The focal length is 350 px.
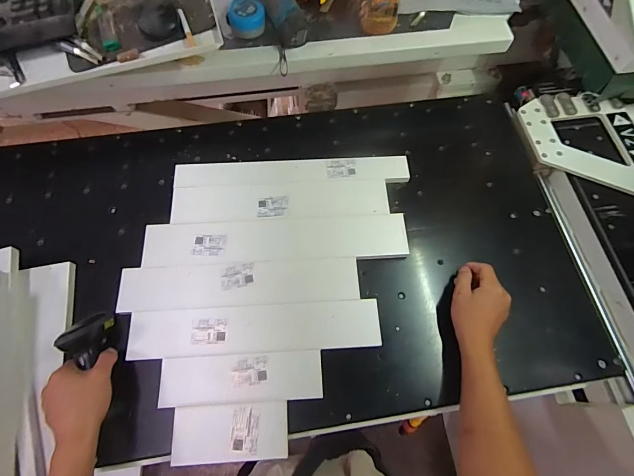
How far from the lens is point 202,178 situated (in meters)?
0.68

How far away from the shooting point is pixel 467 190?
70.5 cm

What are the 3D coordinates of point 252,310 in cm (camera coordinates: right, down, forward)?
(-10.7, 12.1, 58.4)

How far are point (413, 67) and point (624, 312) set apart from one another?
0.85 metres

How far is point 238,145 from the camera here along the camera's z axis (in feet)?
2.41

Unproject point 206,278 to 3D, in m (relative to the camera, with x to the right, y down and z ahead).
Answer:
(-0.188, 0.068, 0.603)

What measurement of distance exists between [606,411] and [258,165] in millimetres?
785

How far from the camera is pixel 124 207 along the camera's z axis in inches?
26.73

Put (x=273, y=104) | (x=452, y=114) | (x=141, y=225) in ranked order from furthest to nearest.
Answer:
(x=273, y=104)
(x=452, y=114)
(x=141, y=225)

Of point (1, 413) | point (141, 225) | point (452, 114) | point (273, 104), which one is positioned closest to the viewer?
point (1, 413)

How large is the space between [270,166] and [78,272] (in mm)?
394

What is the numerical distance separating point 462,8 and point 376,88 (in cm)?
43.4

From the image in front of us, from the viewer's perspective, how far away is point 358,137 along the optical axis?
747 mm

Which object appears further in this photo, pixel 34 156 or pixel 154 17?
pixel 34 156

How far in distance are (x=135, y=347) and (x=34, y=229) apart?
32.1cm

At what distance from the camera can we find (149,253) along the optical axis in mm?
624

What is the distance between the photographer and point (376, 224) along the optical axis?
0.65 m

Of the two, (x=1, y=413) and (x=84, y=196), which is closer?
(x=1, y=413)

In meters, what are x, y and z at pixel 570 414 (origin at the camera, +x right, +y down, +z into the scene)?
(0.493, 0.343, 0.686)

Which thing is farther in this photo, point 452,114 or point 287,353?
point 452,114

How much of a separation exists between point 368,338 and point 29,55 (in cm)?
66.4

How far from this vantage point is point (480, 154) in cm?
73.4

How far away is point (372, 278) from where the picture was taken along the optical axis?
24.62 inches
